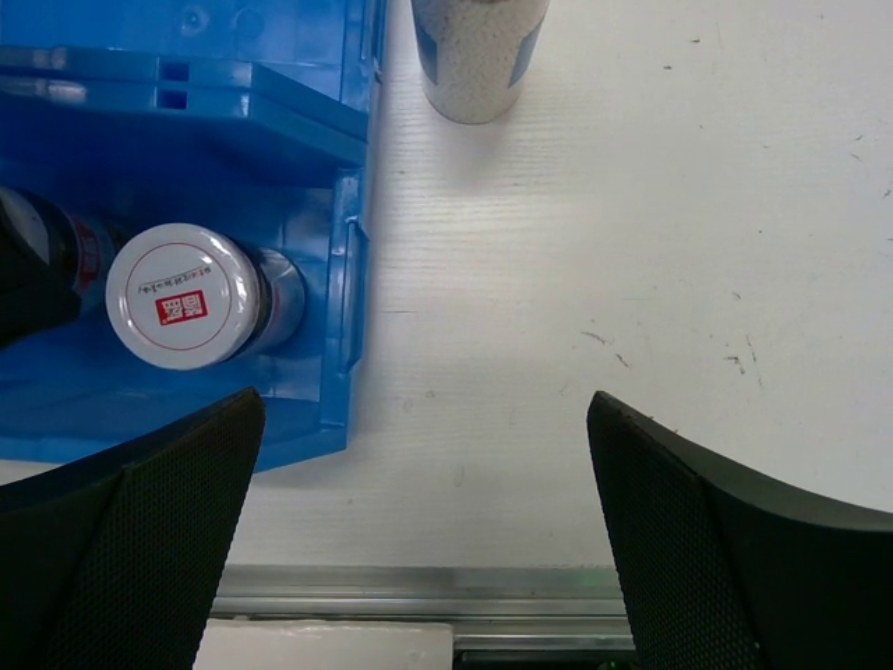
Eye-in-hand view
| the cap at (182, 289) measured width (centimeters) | 6.2 |
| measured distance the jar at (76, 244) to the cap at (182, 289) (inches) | 2.8 |
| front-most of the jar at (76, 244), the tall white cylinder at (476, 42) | tall white cylinder |
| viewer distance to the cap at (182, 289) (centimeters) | 22.5 |
